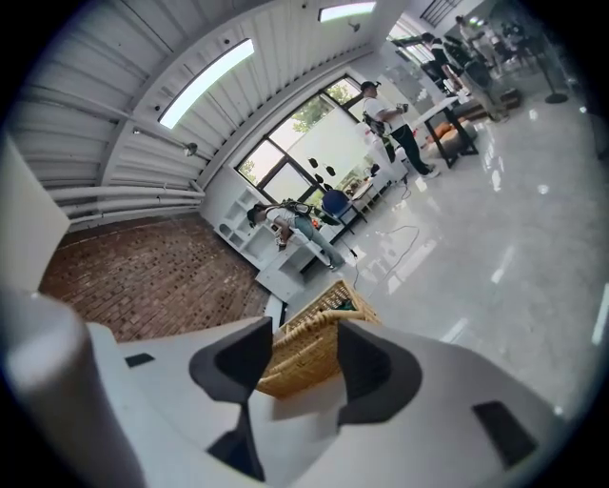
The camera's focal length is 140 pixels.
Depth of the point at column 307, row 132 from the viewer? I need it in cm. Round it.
256 cm.

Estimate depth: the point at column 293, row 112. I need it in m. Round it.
I'd say 2.40 m.

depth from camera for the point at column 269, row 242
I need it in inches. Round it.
It's about 105 in away.

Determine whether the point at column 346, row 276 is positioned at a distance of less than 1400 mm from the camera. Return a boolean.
false

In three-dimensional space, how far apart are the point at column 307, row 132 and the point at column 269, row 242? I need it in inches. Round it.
About 95 in.

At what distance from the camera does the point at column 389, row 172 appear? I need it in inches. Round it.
95 in.

